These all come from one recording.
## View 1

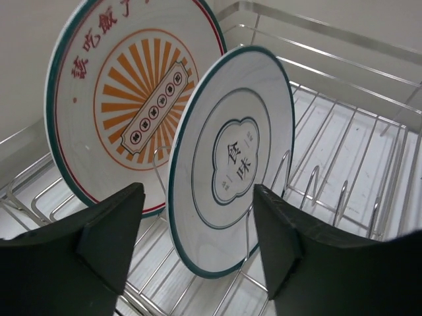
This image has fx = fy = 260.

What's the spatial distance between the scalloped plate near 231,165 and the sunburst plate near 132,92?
Around 97 mm.
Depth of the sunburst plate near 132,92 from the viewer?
Around 206 mm.
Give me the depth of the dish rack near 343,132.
Around 377 mm.
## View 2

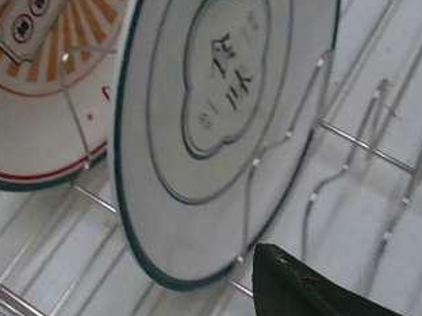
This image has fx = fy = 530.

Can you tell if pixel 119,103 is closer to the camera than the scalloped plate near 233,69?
Yes.
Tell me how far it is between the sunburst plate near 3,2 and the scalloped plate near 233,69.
Around 97 mm.
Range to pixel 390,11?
Around 402 mm.
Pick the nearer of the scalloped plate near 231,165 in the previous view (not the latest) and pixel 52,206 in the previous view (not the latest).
The scalloped plate near 231,165 in the previous view (not the latest).
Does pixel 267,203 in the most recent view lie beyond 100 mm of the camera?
Yes.
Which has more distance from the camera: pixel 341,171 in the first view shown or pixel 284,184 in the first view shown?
Pixel 341,171 in the first view shown.
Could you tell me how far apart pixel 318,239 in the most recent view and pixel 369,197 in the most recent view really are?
Around 43 mm.
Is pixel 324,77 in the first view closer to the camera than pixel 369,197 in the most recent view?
No.
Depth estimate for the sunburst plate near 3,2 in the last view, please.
Around 206 mm.
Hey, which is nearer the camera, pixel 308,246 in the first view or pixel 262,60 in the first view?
Pixel 308,246 in the first view.
